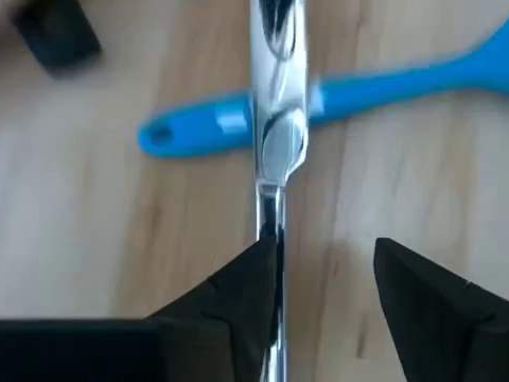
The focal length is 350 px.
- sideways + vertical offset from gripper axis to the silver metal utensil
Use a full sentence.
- To aim the arm at the silver metal utensil, jog it 0.6 inches left and 2.8 inches up.
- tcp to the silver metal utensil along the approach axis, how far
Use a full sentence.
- Depth-wise, along the approach, the silver metal utensil lies in front of the fingers by 1.2 inches.
